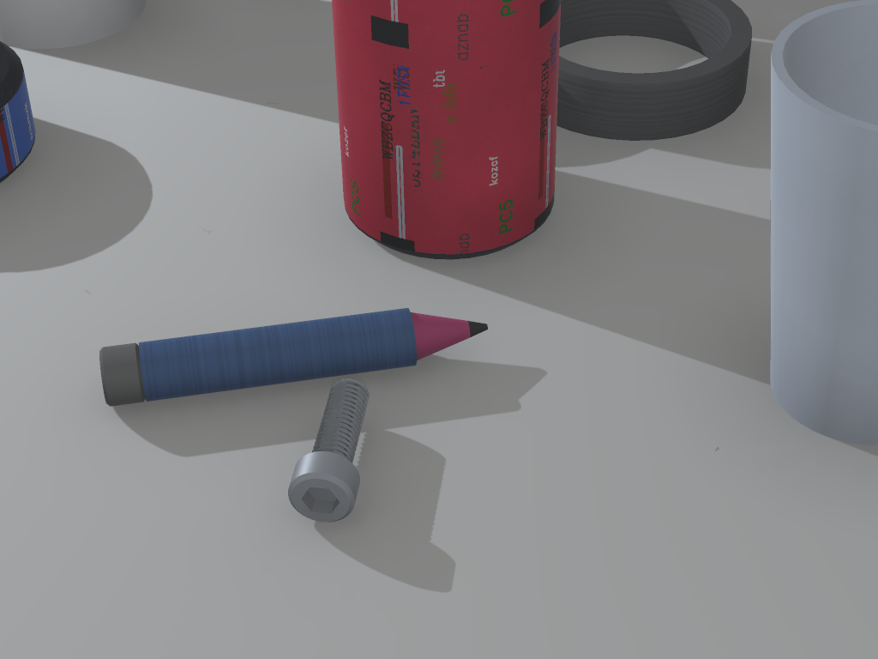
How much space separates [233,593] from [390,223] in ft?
0.519

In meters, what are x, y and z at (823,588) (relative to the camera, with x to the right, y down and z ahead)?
(0.101, 0.068, 0.427)

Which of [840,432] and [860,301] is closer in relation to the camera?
[860,301]

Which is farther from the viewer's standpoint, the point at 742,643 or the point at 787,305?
the point at 787,305

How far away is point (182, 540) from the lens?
0.445m

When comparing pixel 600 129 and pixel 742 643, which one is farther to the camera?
pixel 600 129

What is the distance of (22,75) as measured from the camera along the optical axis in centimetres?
59.1

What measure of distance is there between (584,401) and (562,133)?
0.512 feet

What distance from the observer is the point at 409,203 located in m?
0.532

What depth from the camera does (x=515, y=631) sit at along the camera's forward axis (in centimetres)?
41.7

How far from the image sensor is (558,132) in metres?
0.613

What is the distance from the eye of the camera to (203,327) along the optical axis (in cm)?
52.0

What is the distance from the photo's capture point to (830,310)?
44.3 cm

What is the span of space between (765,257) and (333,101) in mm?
186

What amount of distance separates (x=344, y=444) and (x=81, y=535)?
0.251ft

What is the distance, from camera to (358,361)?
0.490 m

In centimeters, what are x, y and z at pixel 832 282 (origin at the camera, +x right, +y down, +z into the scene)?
(10.6, -1.3, 43.7)
